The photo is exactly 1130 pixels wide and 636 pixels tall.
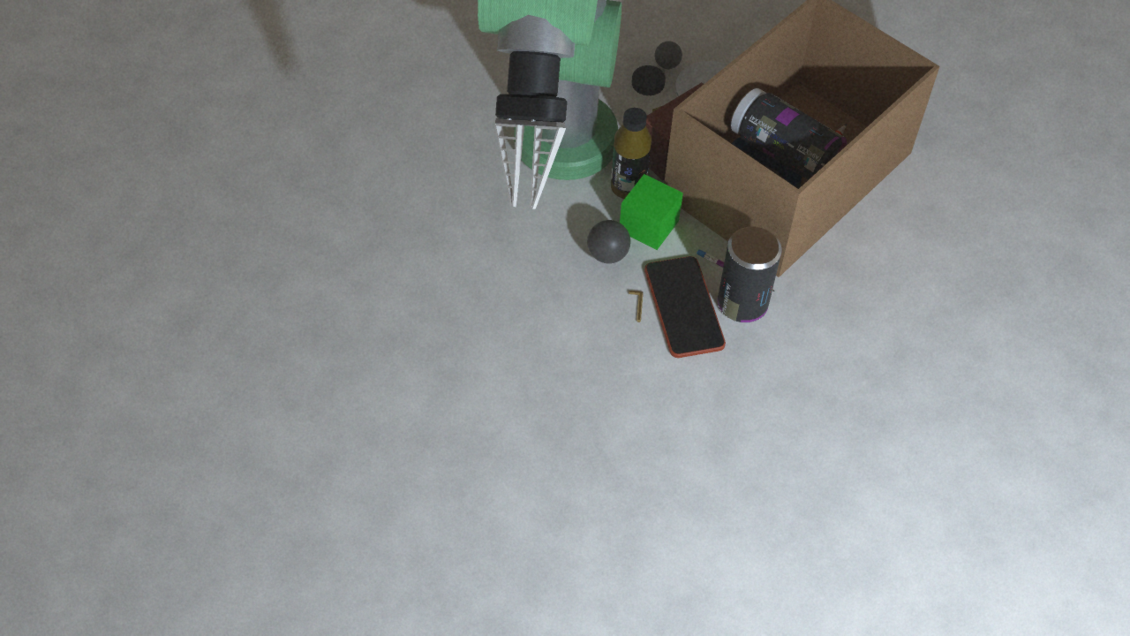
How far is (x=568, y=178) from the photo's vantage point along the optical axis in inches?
79.10

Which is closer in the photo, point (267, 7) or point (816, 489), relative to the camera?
point (816, 489)

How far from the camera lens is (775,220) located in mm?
1858

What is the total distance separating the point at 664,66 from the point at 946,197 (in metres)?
0.439

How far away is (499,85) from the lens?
2114 millimetres

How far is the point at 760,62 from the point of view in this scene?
197.7 centimetres

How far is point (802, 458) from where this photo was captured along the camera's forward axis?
1.777 metres

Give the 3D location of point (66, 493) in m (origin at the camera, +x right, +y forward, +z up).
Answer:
(-0.581, 1.722, -0.204)

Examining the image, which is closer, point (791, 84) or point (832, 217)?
point (832, 217)

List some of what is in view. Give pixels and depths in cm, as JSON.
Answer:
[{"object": "cube", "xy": [651, 211], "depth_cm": 191.3}, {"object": "jar", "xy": [786, 132], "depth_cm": 191.8}]

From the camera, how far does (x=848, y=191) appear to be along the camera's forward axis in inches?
76.44

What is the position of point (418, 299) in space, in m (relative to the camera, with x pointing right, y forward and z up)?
(-0.188, 1.894, 0.023)

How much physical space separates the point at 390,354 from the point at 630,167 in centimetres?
40.2

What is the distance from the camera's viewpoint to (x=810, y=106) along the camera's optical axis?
2.103 metres

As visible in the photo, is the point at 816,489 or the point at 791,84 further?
the point at 791,84

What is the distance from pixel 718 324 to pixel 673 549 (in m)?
0.319

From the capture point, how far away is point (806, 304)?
1.907 metres

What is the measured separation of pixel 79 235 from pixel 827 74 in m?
1.041
